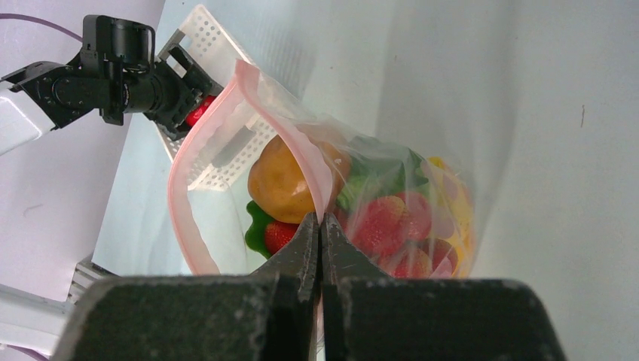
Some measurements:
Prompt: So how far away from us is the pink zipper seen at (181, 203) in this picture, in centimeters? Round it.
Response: Around 22 cm

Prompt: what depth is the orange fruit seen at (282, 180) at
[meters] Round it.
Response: Around 0.22 m

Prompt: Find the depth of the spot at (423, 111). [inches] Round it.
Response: Around 17 in

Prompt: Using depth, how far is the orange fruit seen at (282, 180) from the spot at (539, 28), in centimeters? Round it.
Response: Around 38 cm

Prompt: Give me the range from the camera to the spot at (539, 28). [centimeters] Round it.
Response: Around 39 cm

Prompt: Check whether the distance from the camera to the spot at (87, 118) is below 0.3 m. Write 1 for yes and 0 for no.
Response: 0

